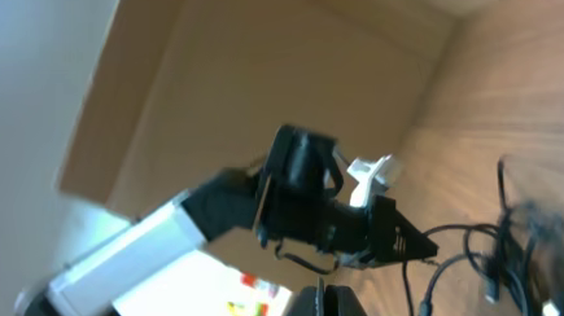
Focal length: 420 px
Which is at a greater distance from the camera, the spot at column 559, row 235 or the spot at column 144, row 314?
The spot at column 144, row 314 is the more distant one.

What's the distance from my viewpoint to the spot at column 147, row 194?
It's roughly 103.8 centimetres from the lens.

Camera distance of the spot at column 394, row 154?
Roughly 98.8 centimetres.

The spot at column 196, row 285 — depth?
Around 266.0 centimetres.

